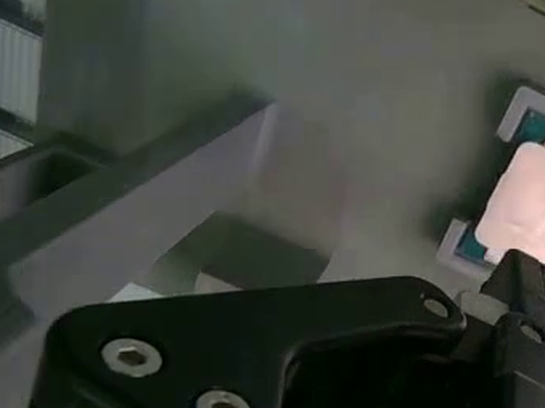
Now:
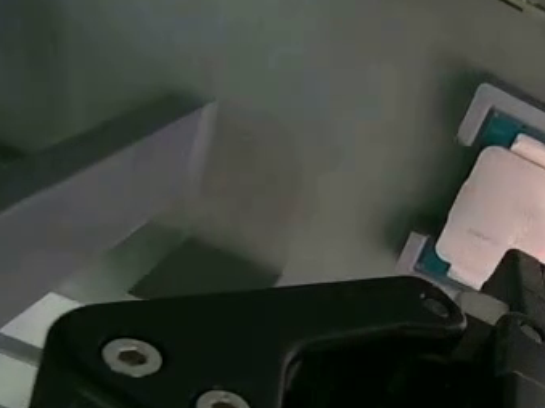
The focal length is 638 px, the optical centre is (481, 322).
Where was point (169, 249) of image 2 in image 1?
[228, 237]
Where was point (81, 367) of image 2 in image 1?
on the gripper
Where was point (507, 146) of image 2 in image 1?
[541, 143]
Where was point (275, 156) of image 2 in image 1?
[330, 152]
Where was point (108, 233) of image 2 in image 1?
[192, 218]
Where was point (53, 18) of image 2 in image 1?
[136, 28]
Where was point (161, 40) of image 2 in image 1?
[232, 48]
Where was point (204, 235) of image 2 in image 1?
[262, 223]
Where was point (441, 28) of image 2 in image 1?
[483, 37]
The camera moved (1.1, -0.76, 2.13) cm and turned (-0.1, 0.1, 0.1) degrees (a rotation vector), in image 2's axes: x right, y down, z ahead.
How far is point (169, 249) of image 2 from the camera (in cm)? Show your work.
Match in image 1: (228, 237)
Lens distortion: small
Corrected for the turn = (228, 237) rotated by (0.1, -0.1, -0.1) degrees = (227, 236)
Shift in x = 227 - 169 = 58 px
Pixels from centre = 227 - 481 = -254 px
Depth = (focal length × move right - pixels from centre × move ahead) / shift = (638 × 1.1 - (-254) × 2.13) / 58 = (701.8 - (-541.02)) / 58 = 1242.82 / 58 = 21.4 cm
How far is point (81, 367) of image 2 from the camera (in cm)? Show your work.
Match in image 1: it moves with the camera, so can't triangulate
Depth ≈ 6.8 cm
